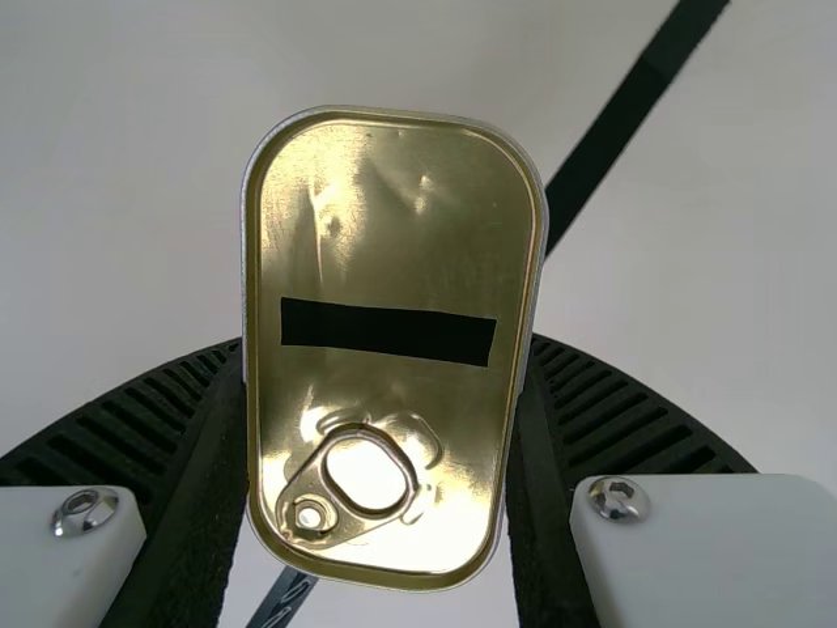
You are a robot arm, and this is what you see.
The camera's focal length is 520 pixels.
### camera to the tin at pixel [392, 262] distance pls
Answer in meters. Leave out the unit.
0.094

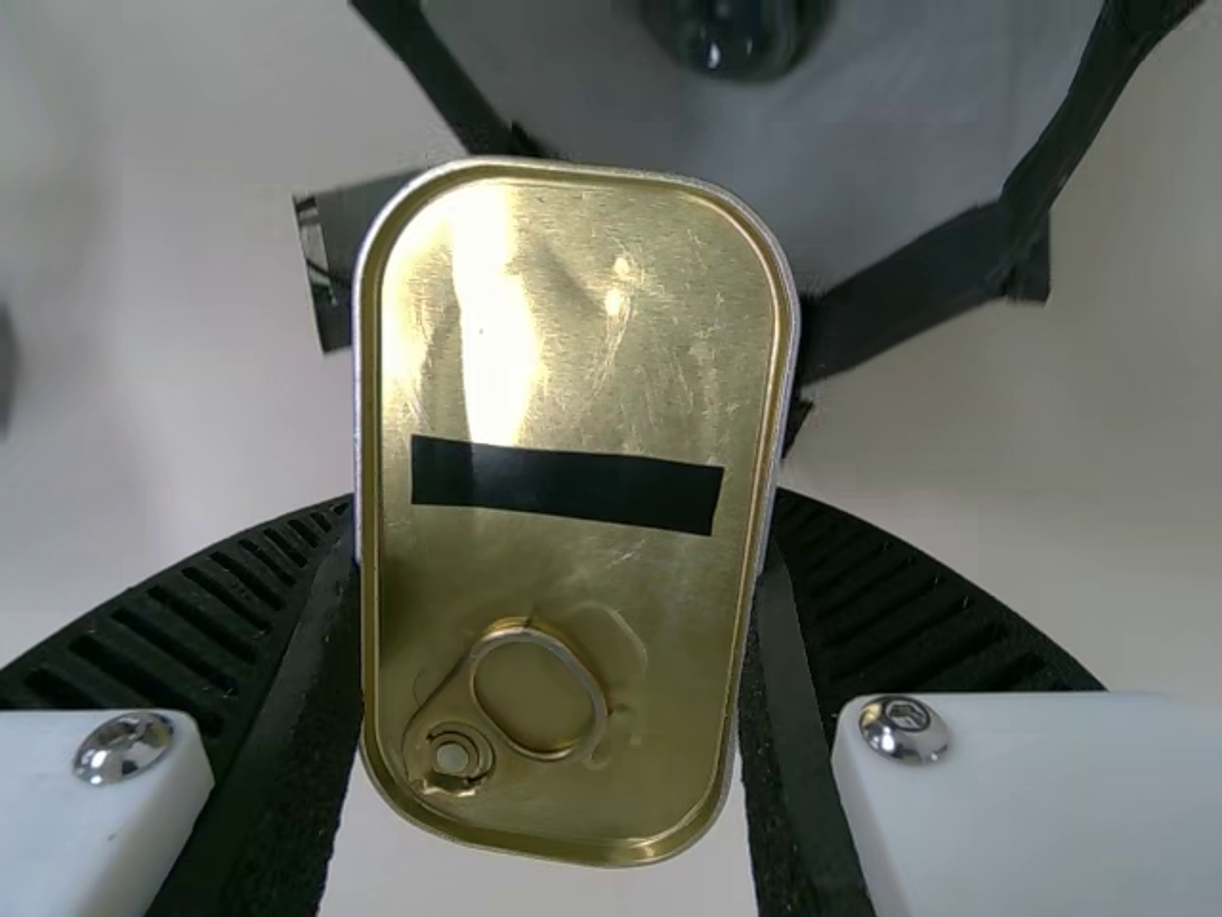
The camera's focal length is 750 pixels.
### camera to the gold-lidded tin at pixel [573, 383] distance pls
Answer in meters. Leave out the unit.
0.095

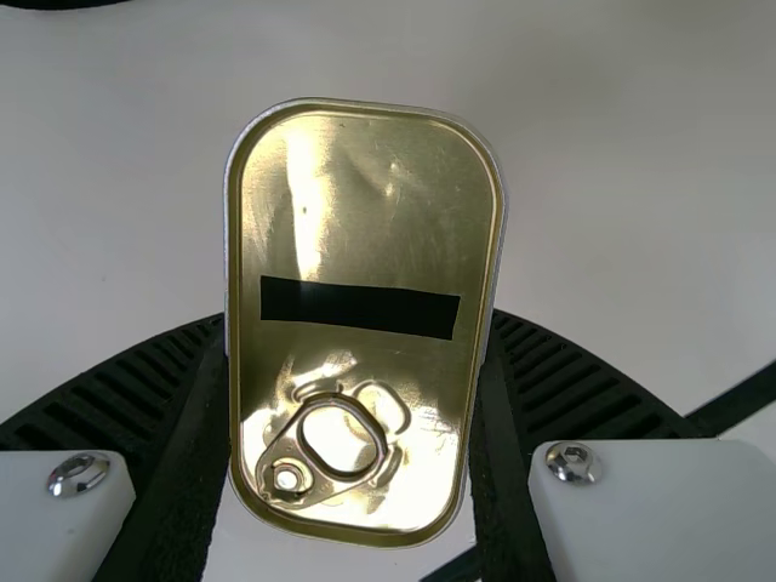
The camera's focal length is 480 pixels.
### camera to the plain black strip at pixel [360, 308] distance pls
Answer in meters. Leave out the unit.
0.097

